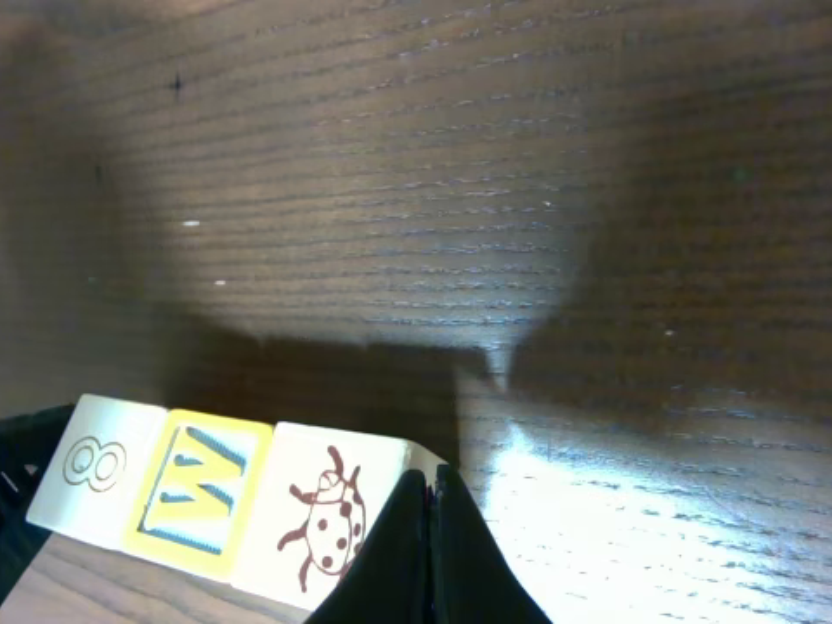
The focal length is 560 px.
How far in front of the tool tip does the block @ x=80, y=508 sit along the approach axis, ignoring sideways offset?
0.8 inches

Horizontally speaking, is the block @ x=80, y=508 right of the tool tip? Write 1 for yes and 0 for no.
0

